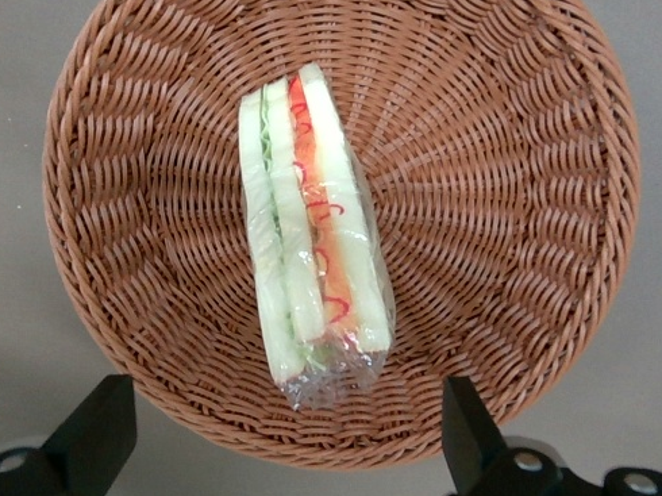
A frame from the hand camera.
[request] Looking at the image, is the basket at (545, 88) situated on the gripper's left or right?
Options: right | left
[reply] right
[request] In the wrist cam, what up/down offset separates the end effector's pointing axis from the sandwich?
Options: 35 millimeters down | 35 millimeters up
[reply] 35 millimeters up
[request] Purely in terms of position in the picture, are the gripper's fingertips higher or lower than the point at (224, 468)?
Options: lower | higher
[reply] higher
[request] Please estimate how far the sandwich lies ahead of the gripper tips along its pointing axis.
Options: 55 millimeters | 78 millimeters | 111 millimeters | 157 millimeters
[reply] 55 millimeters
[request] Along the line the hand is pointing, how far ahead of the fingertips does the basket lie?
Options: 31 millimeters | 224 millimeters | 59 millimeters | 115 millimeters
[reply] 115 millimeters
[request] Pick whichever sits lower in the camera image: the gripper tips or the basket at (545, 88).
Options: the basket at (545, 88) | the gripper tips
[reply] the gripper tips
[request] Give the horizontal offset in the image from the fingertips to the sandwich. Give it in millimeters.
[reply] 3 millimeters right
